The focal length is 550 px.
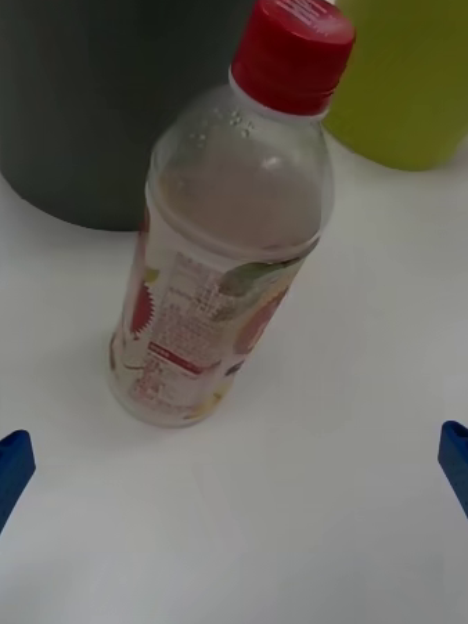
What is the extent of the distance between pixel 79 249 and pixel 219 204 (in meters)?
0.197

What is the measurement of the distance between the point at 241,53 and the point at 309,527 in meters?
0.227

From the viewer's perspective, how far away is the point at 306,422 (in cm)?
31.4

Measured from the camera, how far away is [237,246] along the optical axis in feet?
0.583

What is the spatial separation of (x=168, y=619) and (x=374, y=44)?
1.338 feet

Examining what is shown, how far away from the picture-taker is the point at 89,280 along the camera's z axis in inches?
13.10

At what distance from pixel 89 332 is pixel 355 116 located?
0.299 metres

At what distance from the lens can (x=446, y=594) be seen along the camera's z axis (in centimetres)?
27.9

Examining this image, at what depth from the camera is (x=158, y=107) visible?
0.270 m

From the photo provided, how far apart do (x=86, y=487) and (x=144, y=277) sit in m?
0.116

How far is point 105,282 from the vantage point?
33.4cm

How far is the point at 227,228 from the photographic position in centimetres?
17.4

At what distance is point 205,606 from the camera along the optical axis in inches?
9.77

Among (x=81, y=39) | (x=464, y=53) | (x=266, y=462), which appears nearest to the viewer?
(x=81, y=39)

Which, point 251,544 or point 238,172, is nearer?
point 238,172

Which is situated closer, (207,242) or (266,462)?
(207,242)

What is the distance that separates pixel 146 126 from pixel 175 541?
20.7 cm

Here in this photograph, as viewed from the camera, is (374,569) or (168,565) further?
(374,569)

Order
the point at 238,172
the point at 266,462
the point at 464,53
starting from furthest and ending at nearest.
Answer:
the point at 464,53
the point at 266,462
the point at 238,172

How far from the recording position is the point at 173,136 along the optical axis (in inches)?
6.96

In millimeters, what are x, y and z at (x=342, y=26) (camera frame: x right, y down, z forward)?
(30, -79, 146)

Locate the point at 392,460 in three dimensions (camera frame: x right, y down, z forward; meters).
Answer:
(0.091, 0.085, 0.315)

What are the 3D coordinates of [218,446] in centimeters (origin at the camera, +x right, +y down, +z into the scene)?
(-0.8, 7.1, 29.3)
